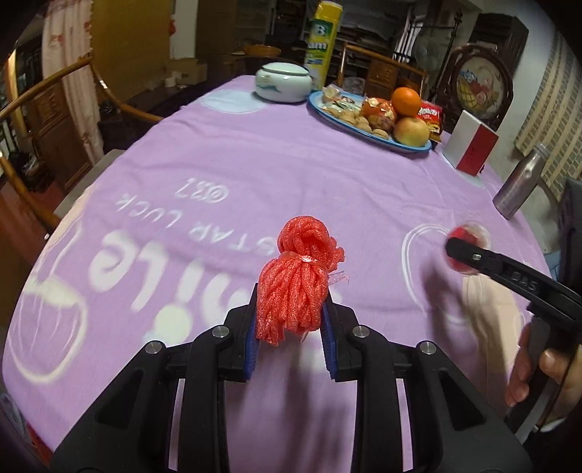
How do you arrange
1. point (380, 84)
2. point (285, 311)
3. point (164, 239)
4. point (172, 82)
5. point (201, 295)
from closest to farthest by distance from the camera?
point (285, 311) < point (201, 295) < point (164, 239) < point (380, 84) < point (172, 82)

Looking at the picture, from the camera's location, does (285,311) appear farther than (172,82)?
No

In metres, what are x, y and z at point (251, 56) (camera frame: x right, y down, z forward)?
(-0.353, -1.543, 1.492)

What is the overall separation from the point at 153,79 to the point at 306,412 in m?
2.46

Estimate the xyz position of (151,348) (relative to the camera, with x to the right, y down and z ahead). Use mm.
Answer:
(-51, 42, 62)

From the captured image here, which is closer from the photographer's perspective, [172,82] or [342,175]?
[342,175]

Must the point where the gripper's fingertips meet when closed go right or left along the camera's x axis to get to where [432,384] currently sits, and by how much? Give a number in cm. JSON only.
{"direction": "right", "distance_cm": 4.2}

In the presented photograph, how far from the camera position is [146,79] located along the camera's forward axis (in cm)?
137.5

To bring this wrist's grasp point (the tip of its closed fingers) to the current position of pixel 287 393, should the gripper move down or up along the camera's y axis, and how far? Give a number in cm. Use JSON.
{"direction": "down", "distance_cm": 7.8}

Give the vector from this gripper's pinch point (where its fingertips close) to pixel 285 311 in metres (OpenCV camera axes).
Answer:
(-0.002, 0.000, -0.037)

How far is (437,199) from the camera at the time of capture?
31.5 cm

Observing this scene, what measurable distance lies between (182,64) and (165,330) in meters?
2.30

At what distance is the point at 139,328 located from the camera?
13.5 cm

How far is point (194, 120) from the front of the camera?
0.34m

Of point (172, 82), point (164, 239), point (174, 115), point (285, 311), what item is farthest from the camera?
point (172, 82)

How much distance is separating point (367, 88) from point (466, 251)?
4.429 feet

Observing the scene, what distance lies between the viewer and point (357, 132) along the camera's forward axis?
1.247 ft

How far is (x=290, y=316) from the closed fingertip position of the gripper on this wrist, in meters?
0.04

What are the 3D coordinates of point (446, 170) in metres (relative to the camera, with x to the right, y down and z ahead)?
(0.350, -0.141, 0.406)

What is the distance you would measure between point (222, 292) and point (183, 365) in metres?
0.11

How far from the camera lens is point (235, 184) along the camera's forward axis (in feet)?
0.83

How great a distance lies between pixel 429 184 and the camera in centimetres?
34.2

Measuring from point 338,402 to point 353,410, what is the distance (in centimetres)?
1.4

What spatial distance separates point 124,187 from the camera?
0.22 meters

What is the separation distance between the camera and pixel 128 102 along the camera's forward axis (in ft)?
4.17

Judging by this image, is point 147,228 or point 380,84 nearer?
point 147,228

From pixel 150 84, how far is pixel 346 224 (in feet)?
7.54
